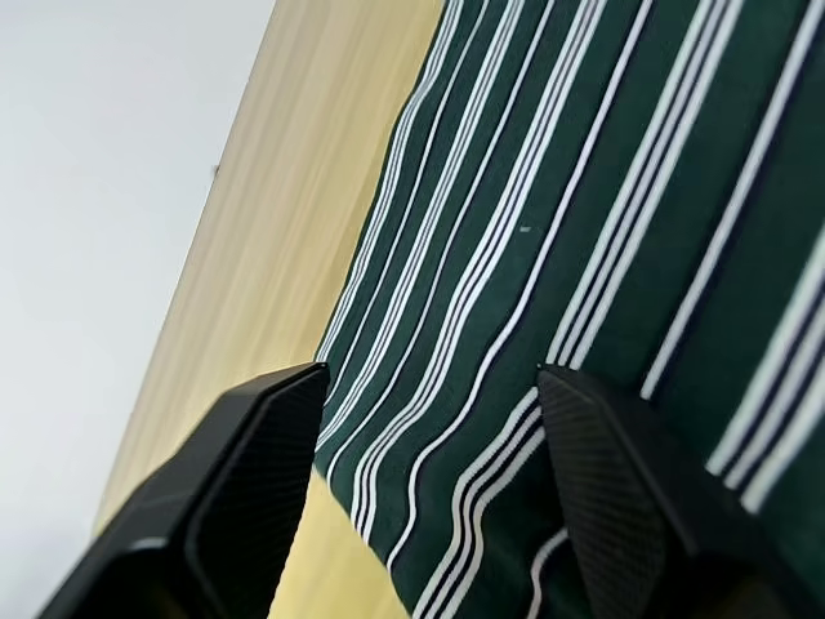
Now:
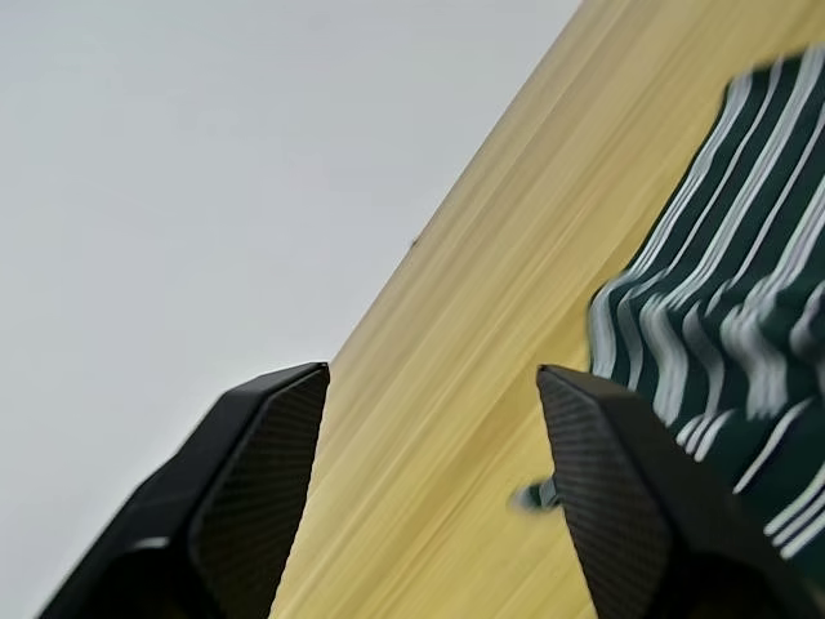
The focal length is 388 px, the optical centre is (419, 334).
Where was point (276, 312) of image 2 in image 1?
[59, 283]
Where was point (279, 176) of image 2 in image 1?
out of view
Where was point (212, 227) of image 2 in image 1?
out of view
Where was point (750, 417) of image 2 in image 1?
moved
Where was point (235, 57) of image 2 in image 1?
out of view
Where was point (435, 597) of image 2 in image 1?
hidden
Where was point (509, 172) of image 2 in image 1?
[295, 38]
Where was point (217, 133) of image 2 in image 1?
out of view
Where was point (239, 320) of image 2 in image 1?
[9, 305]
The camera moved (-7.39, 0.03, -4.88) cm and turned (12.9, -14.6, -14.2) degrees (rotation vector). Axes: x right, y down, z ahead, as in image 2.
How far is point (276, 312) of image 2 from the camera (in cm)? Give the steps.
Match in image 1: (59, 283)
Lens distortion: small
Without the rotation = (59, 283) rotated by (-12.9, 14.6, 14.2) degrees = (224, 311)
Shift in x = 224 - 276 = -52 px
Pixels from centre = 224 - 419 = -195 px
Depth = (focal length * move right - pixels from centre * move ahead) / shift = (388 * (-7.39) - (-195) * (-4.88)) / (-52) = (-2867.32 - 951.6) / (-52) = -3818.92 / (-52) = 73.4 cm
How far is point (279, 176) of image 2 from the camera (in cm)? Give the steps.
Match in image 1: out of view, so can't triangulate
Depth ~ 66.1 cm
